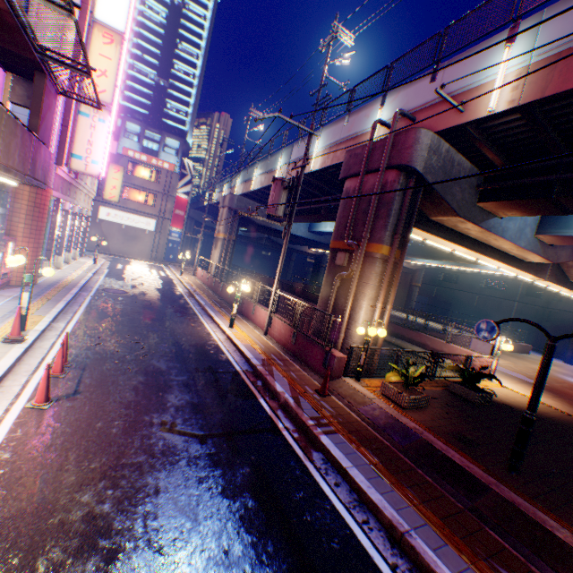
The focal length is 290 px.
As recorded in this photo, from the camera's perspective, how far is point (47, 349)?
26.1 feet

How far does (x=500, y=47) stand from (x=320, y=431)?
12130 mm

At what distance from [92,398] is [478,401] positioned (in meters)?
12.0

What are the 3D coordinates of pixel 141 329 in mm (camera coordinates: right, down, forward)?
(-5701, 1712, 11297)

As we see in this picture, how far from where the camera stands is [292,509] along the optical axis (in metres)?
4.62

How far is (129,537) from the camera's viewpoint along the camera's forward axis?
3.65 metres

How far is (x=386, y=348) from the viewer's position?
11.0m

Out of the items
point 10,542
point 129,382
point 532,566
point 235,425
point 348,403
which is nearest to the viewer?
point 10,542

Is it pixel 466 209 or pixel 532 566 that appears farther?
pixel 466 209

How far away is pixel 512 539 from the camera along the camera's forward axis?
15.5 ft

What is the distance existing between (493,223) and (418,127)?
18.5 feet

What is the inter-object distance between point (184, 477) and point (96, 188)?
1065 inches

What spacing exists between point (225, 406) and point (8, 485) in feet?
13.1

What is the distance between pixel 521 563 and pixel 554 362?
32.2 m

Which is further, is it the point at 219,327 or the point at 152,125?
the point at 152,125

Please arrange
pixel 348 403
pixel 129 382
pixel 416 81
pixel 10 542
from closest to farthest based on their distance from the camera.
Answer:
pixel 10 542, pixel 129 382, pixel 348 403, pixel 416 81

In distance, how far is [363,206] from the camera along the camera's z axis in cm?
1165

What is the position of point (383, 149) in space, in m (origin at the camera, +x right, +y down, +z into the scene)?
(3.76, -5.28, 11.08)

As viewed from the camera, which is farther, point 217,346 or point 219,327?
point 219,327

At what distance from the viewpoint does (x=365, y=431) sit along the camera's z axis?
7.12m

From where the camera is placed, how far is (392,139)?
1070 centimetres

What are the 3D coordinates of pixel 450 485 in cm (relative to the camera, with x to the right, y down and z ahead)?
(328, 397, 571)

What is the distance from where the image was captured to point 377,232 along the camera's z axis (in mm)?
10828
